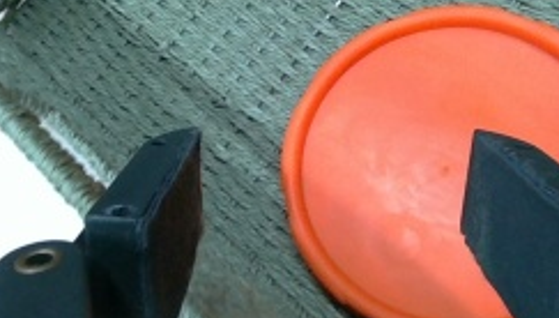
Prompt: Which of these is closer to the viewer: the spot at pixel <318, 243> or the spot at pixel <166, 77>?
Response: spot at pixel <318, 243>

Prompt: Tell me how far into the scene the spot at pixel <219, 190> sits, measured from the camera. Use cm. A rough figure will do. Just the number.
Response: 27

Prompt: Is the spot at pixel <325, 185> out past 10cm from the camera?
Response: Yes.

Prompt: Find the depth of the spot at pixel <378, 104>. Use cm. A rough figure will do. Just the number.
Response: 24

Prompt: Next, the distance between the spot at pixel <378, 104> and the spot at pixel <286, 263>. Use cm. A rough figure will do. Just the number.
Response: 9

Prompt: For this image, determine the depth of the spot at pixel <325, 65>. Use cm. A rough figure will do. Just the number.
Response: 24

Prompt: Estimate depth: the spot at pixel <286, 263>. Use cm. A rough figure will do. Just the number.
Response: 25

